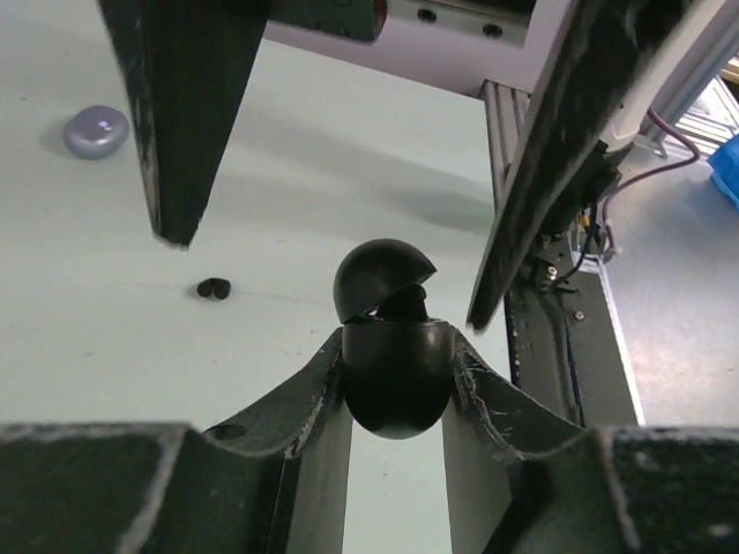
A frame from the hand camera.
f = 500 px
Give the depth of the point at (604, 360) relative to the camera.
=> 47.9 centimetres
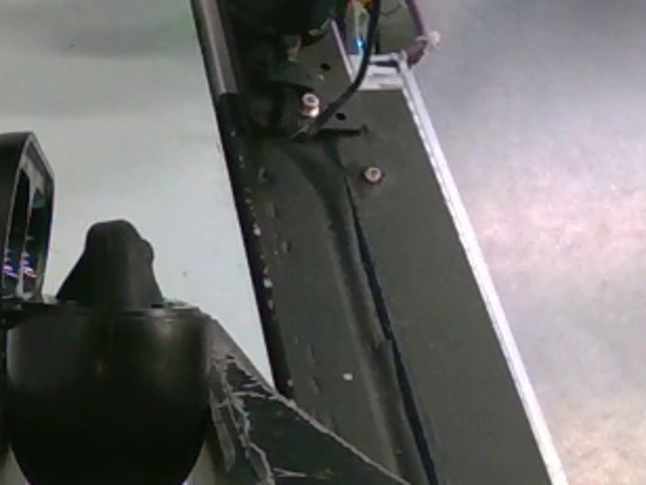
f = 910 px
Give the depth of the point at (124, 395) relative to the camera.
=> 10.6 centimetres
